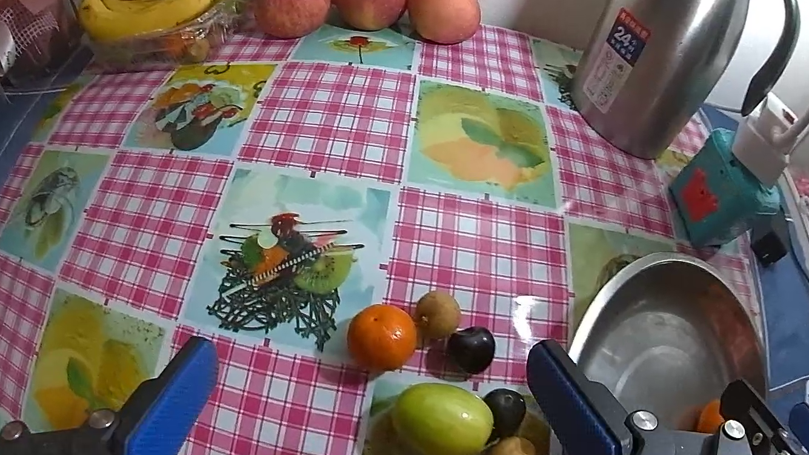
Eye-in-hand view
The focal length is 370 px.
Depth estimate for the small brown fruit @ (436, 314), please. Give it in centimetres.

19.5

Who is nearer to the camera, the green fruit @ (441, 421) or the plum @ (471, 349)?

green fruit

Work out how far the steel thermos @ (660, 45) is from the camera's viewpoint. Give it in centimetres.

20.0

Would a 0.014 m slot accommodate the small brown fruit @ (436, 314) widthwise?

no

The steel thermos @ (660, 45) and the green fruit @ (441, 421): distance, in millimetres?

310

